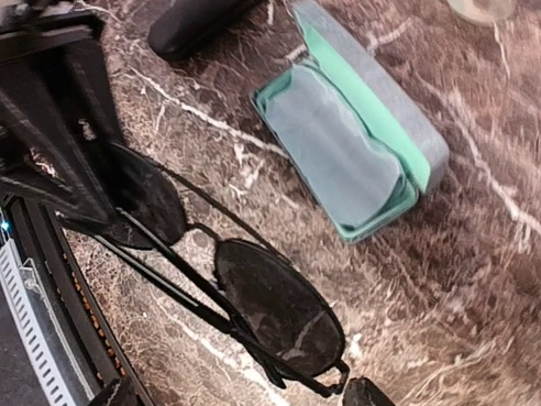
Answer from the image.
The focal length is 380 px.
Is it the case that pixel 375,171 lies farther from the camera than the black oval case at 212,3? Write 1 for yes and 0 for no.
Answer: 0
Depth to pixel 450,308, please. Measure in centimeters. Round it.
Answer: 24 centimeters.
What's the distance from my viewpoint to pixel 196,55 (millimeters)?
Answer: 385 millimeters.
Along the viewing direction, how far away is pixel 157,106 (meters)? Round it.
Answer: 0.38 meters.
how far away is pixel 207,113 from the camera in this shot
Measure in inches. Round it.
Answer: 14 inches.
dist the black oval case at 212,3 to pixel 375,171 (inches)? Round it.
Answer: 10 inches.
